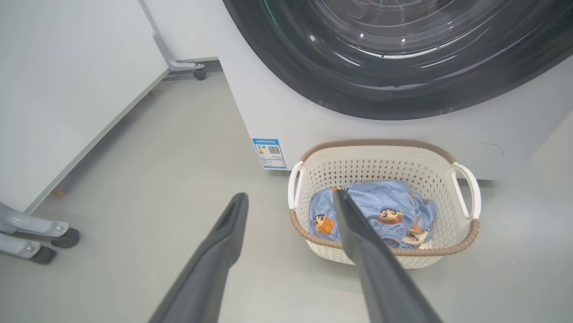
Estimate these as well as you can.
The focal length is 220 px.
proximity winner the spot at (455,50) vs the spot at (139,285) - The spot at (455,50)
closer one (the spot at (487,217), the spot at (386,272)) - The spot at (386,272)
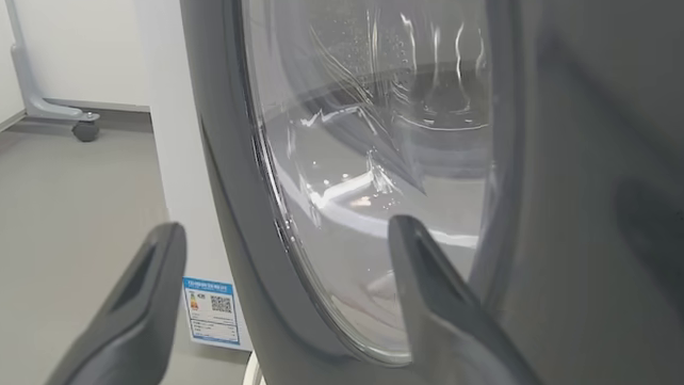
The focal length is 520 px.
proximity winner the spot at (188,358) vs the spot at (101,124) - The spot at (188,358)
